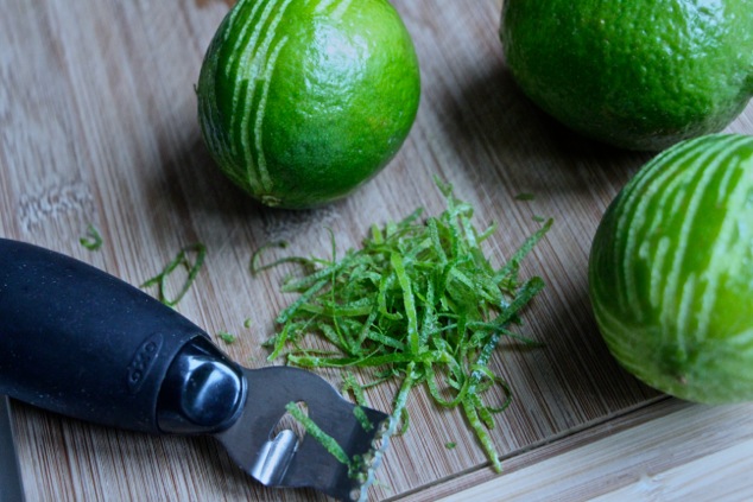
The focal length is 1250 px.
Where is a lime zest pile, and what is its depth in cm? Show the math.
Pixel: (411, 312)
Edges: (278, 317), (527, 303)
Size in pixels = √((527 - 278)² + (317 - 303)²) = 249 px
Actual size ≈ 5.6 cm
Distance from the camera = focal length · actual size / size in pixels = 1250 · 5.6 / 249 = 28.1 cm
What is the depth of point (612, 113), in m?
0.277
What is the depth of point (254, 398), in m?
0.261
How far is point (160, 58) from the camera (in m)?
0.317
